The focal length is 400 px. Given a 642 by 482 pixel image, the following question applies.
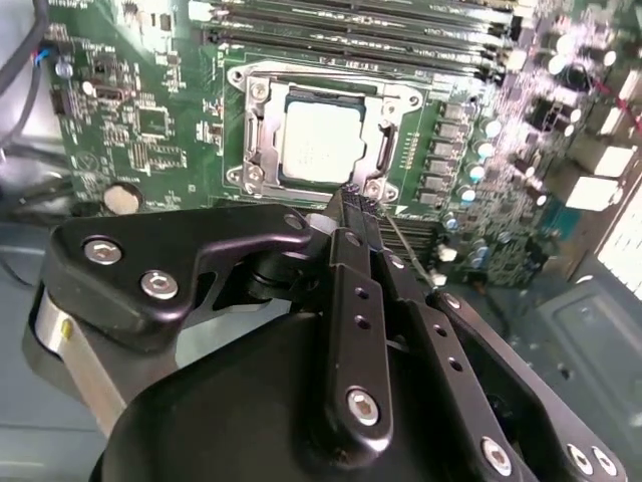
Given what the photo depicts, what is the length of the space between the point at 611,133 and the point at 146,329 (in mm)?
242

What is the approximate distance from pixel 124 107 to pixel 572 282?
0.908 ft

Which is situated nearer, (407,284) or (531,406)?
(531,406)

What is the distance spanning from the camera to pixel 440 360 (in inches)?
3.19

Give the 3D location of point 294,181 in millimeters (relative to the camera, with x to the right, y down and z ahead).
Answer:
(-15, -34, 233)

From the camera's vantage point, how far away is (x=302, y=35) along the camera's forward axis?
0.19 metres

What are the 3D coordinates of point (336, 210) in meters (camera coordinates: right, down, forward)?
(0.006, -0.011, 0.148)

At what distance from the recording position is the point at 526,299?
25.8 centimetres

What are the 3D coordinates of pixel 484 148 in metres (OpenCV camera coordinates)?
(0.091, -0.050, 0.219)

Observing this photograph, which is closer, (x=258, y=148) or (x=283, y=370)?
(x=283, y=370)

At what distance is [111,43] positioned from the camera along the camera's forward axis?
0.643 ft

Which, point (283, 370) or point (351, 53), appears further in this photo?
point (351, 53)

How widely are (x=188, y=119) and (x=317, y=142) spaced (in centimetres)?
7.2

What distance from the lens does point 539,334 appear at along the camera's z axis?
0.23 metres

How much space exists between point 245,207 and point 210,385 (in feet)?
0.18

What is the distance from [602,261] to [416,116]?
132 mm

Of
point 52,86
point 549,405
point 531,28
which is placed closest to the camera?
point 549,405

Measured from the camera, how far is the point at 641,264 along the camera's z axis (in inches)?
7.76

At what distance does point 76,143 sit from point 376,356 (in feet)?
0.73

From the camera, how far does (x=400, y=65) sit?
0.20m

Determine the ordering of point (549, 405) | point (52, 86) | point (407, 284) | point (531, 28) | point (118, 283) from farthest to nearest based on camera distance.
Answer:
point (52, 86)
point (531, 28)
point (407, 284)
point (549, 405)
point (118, 283)

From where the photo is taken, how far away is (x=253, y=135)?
0.705 feet

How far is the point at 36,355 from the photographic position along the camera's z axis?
0.08 metres
